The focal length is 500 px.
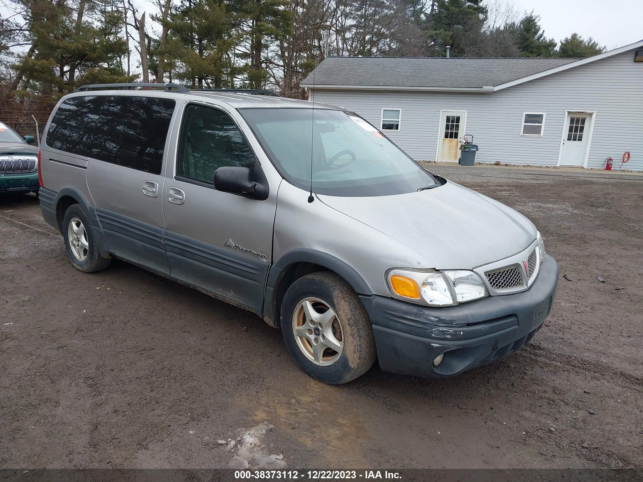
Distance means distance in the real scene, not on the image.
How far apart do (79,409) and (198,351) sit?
0.97m

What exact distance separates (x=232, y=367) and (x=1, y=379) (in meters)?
1.54

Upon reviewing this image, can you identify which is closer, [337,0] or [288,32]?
[288,32]

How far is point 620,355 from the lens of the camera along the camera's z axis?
153 inches

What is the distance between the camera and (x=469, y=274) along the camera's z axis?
2.93 m

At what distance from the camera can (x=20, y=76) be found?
23703 millimetres

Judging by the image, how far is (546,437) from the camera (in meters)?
2.94

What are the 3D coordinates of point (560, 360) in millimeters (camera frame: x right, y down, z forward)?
(1837, 919, 3812)

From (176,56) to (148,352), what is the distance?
80.8 feet

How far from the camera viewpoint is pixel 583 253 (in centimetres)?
673

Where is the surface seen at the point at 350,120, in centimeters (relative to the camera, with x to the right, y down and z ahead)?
(27, -112, 462)

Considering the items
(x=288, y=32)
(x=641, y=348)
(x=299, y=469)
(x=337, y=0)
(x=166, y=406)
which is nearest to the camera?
(x=299, y=469)

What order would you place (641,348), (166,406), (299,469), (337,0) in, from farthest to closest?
(337,0) → (641,348) → (166,406) → (299,469)

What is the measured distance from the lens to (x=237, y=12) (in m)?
27.2

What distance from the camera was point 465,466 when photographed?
2.69 m

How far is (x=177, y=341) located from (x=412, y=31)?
1527 inches

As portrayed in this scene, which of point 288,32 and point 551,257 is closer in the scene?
point 551,257

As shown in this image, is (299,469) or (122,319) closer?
(299,469)

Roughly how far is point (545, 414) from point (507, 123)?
19.9m

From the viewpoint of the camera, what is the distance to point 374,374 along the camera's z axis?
11.8 ft

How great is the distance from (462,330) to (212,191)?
213 centimetres

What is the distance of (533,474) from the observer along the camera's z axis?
2637mm

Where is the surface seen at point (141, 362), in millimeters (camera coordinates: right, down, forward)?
(-1324, 894, 3656)
